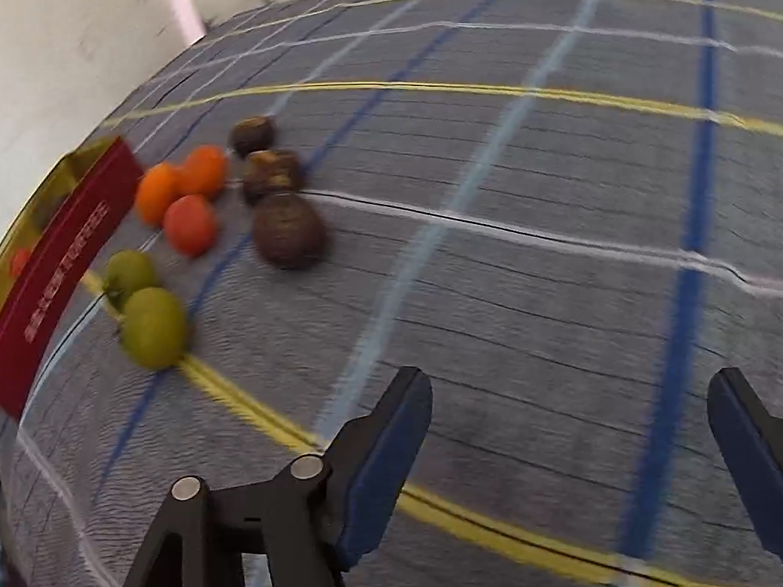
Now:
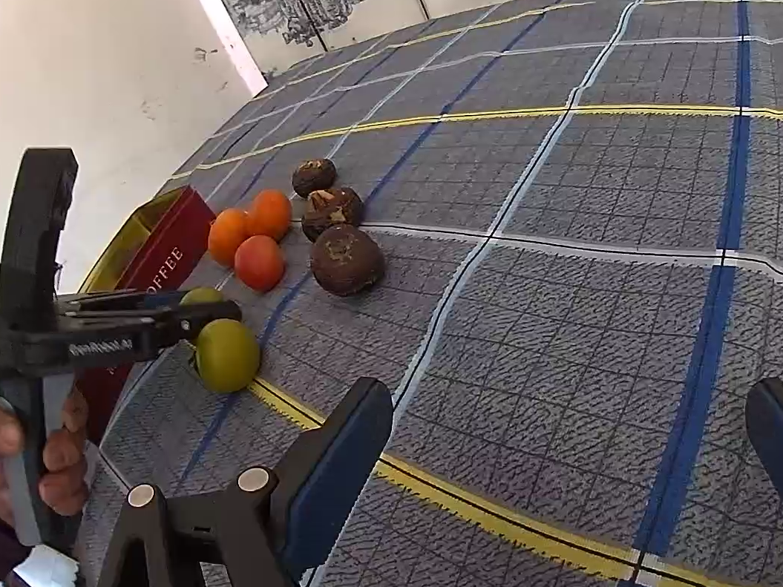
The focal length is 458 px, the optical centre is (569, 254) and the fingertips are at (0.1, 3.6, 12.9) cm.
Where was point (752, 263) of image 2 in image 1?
[717, 269]
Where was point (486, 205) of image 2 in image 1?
[440, 182]
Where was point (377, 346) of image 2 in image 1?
[321, 328]
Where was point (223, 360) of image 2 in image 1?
[152, 332]
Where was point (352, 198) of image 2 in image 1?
[295, 162]
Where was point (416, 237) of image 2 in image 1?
[364, 210]
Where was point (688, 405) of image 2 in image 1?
[658, 407]
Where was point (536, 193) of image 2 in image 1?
[495, 175]
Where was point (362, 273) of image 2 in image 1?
[305, 246]
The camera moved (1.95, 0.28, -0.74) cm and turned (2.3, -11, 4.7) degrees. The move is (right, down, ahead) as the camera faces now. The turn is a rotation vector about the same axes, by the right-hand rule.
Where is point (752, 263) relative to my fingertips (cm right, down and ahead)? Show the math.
In image 1: (717, 269)
Lens distortion: small
Corrected for the turn = (717, 269) rotated by (-2.3, 11, -4.7) degrees = (824, 272)
Disparity in x = 824 - 752 = 72 px
Pixels from centre = 824 - 569 = 255 px
Depth = (focal length × move right - pixels from centre × move ahead) / disparity = (458 × 1.95 - 255 × (-0.74)) / 72 = (893.1 - (-188.7)) / 72 = 1081.8 / 72 = 15.0 cm
Right of the camera ≈ 6.4 cm
Down from the camera ≈ 0.3 cm
From the fingertips = (right, down, depth) - fingertips = (6.4, 0.3, 15.0) - (0.1, 3.6, 12.9) = (6.3, -3.3, 2.1) cm
Would the fingertips close on that exact spot? no
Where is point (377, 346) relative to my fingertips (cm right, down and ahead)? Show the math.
In image 1: (321, 328)
Lens distortion: too large to triangulate
Depth by eye ≈ 17.9 cm
Right of the camera ≈ -8.1 cm
Down from the camera ≈ 3.9 cm
From the fingertips = (right, down, depth) - fingertips = (-8.1, 3.9, 17.9) - (0.1, 3.6, 12.9) = (-8.2, 0.3, 5.0) cm
Would the fingertips close on that exact spot? no
